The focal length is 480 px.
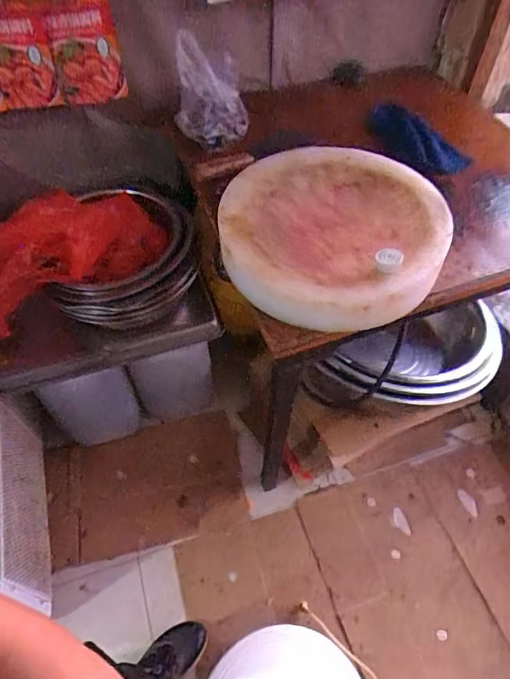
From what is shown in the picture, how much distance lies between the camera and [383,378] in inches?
48.07

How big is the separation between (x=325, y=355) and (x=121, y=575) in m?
0.79

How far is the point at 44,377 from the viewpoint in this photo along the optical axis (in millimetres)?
1167

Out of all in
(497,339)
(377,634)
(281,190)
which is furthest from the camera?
(497,339)

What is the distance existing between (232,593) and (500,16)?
1.51 metres

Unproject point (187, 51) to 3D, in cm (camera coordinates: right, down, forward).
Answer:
(-14.9, -64.0, 106.9)

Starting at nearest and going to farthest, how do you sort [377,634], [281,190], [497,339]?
[281,190]
[377,634]
[497,339]

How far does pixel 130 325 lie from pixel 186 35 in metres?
0.64

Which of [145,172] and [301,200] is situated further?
[145,172]

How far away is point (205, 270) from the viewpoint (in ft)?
4.47

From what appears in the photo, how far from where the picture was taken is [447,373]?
4.124 ft

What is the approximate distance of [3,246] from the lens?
1.12 m

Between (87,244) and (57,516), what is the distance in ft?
2.53

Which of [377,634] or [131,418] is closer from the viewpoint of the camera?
[377,634]

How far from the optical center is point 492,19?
106.1 cm

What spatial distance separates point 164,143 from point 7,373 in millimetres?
662

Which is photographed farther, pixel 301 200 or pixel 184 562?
pixel 184 562

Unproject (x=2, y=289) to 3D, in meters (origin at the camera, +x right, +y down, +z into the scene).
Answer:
(-0.589, -0.116, 1.122)

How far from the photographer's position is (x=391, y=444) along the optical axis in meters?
1.43

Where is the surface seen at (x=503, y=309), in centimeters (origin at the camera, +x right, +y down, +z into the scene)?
(74.2, -8.8, 143.7)

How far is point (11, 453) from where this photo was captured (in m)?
1.22

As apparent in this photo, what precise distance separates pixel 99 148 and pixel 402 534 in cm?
135.0

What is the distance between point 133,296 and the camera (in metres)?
1.11
